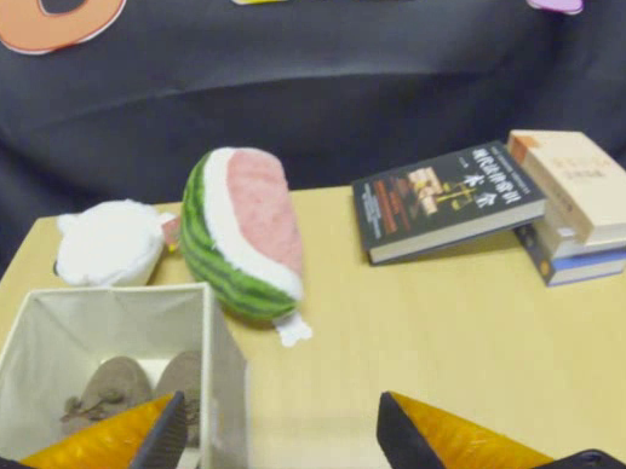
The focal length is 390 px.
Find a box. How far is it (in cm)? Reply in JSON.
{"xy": [80, 325], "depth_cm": 37.2}
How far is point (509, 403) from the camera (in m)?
0.343
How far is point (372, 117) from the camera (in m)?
0.715
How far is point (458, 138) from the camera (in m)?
0.757
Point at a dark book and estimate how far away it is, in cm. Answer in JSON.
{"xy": [457, 196], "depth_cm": 52.3}
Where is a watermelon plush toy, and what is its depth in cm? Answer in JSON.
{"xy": [241, 244], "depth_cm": 42.9}
